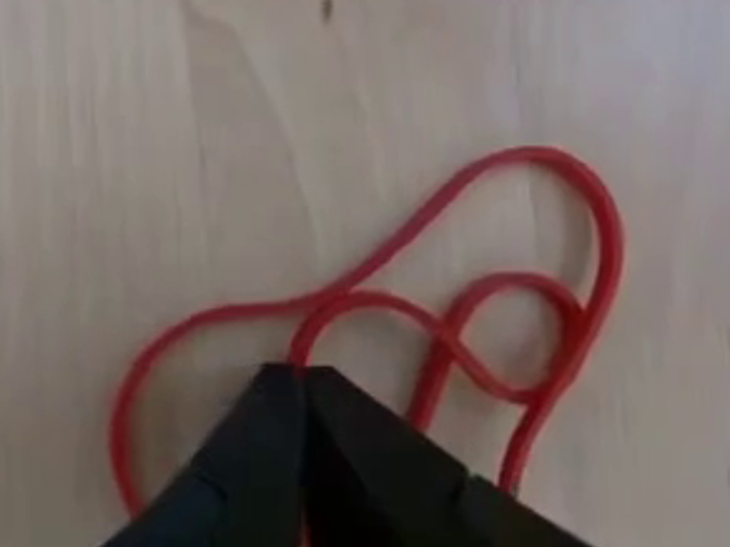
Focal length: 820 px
1. How far does the point at (x=440, y=543) lie from the point of view of this shot? I need it in m.
Around 0.065 m
2. distance camera the point at (x=81, y=131)
I need it in m.
Around 0.090 m
3. What's the range from the camera to the point at (x=633, y=8)? I need it in m.
Around 0.118 m
4. Along the viewing direction, how far away is the point at (x=528, y=194)? I need it in m.
Around 0.112 m
5. Tell me the distance between the point at (x=633, y=8) and the point at (x=432, y=289). I need it in m.
Around 0.047 m
6. Tell me how far into the scene the point at (x=432, y=289) sits, measured from the camera. I need it in m.
Around 0.108 m
